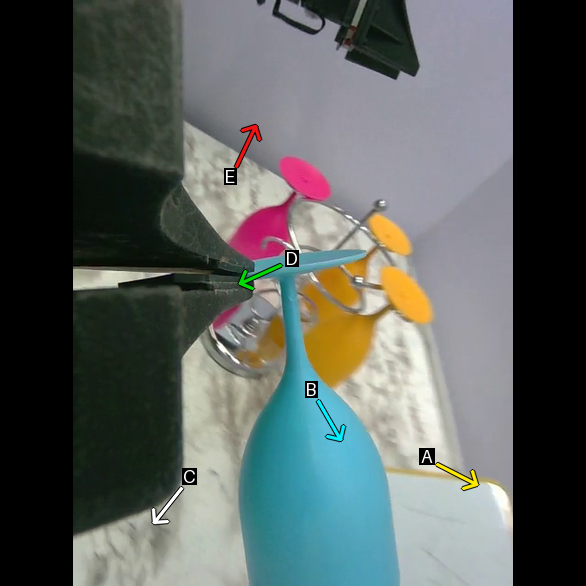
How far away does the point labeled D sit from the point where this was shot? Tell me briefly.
The camera is 12.4 cm from the point labeled D.
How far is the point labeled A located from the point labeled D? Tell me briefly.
About 52.4 cm, straight-line.
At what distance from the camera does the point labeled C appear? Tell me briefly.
About 37.1 cm.
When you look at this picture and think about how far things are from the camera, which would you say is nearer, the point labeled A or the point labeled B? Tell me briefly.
Going with the point labeled B.
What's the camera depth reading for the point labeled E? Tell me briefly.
Approximately 86.0 cm.
